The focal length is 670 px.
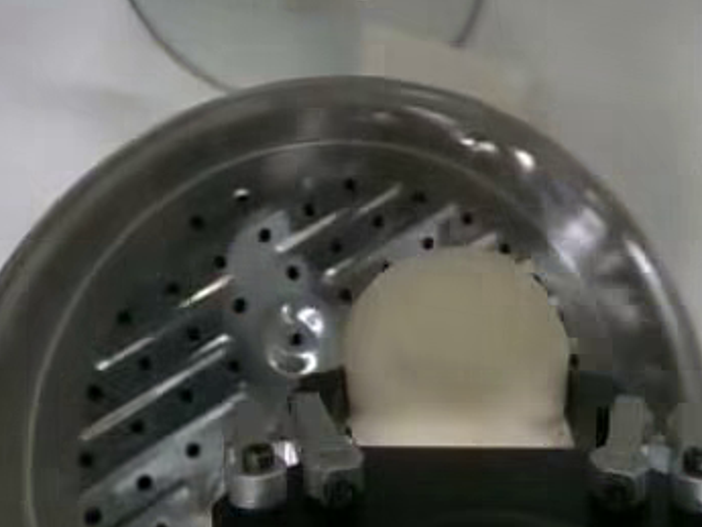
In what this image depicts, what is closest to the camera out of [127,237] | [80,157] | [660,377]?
[660,377]

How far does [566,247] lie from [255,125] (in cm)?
15.0

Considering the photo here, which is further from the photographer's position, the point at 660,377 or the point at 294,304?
the point at 294,304

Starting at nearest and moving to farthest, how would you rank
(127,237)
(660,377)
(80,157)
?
(660,377), (127,237), (80,157)

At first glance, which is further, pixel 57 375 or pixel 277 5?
pixel 277 5

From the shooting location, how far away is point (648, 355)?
279 mm

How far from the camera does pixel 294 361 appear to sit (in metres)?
0.326

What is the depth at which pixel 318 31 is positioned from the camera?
1.617ft

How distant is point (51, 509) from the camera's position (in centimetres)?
30.4

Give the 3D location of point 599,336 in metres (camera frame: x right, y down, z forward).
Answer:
(0.116, 0.034, 0.302)

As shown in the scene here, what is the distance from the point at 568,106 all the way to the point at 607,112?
0.109ft

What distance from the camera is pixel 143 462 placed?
1.042ft

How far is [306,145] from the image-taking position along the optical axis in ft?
1.033

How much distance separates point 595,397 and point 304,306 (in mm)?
164

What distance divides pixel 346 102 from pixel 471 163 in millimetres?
68

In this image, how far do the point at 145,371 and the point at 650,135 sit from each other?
0.411 meters

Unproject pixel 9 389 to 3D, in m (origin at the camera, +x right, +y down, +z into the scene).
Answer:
(-0.131, 0.048, 0.277)

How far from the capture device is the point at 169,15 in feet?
1.594

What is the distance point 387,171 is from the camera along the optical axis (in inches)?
12.99

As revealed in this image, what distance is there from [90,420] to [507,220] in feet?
0.702

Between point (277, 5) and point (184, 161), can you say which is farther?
point (277, 5)

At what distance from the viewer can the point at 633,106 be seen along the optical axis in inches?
20.02

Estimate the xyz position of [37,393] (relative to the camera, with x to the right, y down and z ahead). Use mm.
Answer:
(-131, 55, 301)
